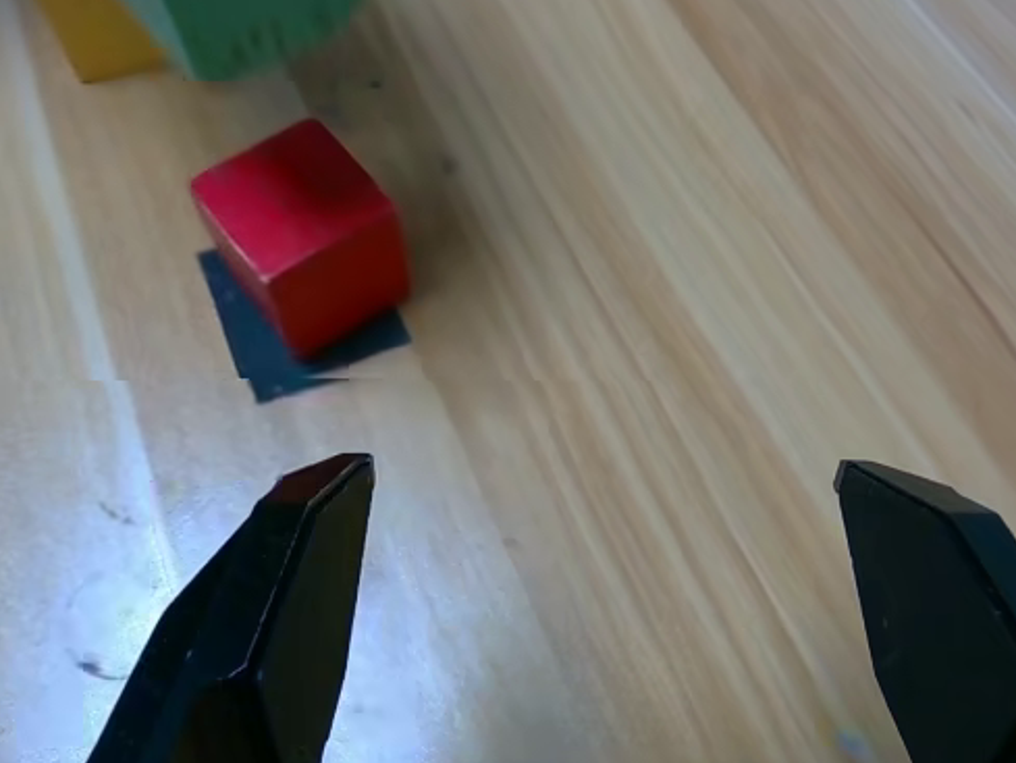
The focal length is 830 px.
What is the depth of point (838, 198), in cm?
26.9
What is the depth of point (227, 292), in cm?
24.5
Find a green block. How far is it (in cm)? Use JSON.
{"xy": [227, 11], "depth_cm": 15.3}
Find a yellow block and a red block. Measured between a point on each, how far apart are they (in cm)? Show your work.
Yellow block: at (107, 46), depth ≈ 27.0 cm
Red block: at (306, 229), depth ≈ 20.7 cm
Difference across the image ≈ 11.5 cm
Depth difference = 27.0 − 20.7 = 6.3 cm
Straight-line distance = √(difference across the image² + depth difference²) = √(11.5² + 6.3²) = 13.1 cm
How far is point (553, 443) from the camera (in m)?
0.226
